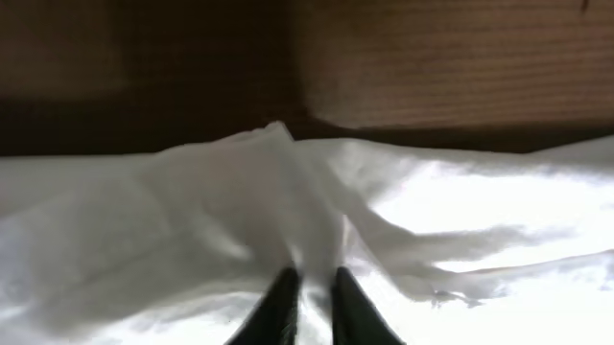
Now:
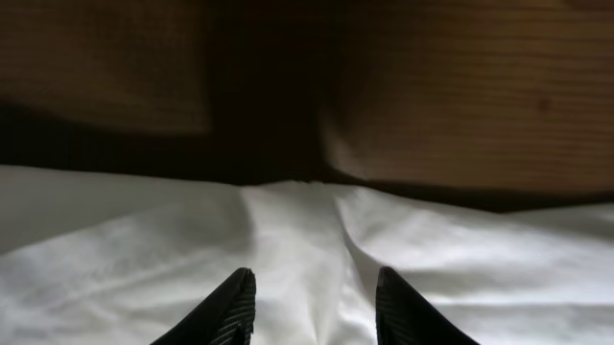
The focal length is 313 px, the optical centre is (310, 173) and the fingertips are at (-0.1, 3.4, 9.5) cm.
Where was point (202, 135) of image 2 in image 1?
[120, 92]
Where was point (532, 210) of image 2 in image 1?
[565, 145]
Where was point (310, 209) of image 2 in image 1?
[279, 173]
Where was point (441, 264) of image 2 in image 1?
[457, 224]
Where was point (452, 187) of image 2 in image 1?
[466, 128]
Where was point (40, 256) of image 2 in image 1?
out of view
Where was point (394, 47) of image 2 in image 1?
out of view
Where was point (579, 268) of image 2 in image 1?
out of view
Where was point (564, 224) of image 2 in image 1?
[607, 160]
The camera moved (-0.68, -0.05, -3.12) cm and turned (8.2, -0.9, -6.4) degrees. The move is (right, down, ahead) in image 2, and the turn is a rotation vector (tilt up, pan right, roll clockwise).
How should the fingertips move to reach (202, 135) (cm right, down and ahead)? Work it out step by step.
In image 1: (120, 92)
Lens distortion: small
Corrected for the turn = (120, 92) rotated by (-8.2, 0.9, 6.4) degrees = (140, 119)
Shift in x = 140 - 202 = -62 px
Pixels from centre = 140 - 310 = -170 px
Depth = (focal length × move right - pixels from centre × move ahead) / shift = (313 × (-0.68) - (-170) × (-3.12)) / (-62) = (-212.84 - 530.4) / (-62) = -743.24 / (-62) = 12.0 cm
Right of the camera = (x - centre x) × depth / focal length = (202 - 310) × 12.0 / 313 = -4.1 cm
Down from the camera = (y - centre y) × depth / focal length = (135 - 173) × 12.0 / 313 = -1.5 cm
Offset = (right, down, depth) - fingertips = (-4.1, -1.5, 12.0) - (-0.1, 3.4, 9.5) = (-4.0, -4.9, 2.5) cm
If I closed now, would that point be between the fingertips? no
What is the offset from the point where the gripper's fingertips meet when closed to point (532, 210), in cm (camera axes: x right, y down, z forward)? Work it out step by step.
In image 1: (565, 145)
Lens distortion: small
Corrected for the turn = (565, 145) rotated by (-8.2, 0.9, 6.4) degrees = (573, 219)
Shift in x = 573 - 532 = 41 px
Pixels from centre = 573 - 310 = 263 px
Depth = (focal length × move right - pixels from centre × move ahead) / shift = (313 × (-0.68) - 263 × (-3.12)) / 41 = (-212.84 - (-820.56)) / 41 = 607.72 / 41 = 14.8 cm
Right of the camera ≈ 10.7 cm
Down from the camera ≈ 1.8 cm
Offset = (right, down, depth) - fingertips = (10.7, 1.8, 14.8) - (-0.1, 3.4, 9.5) = (10.8, -1.6, 5.3) cm
If I closed now, would that point be between the fingertips? no
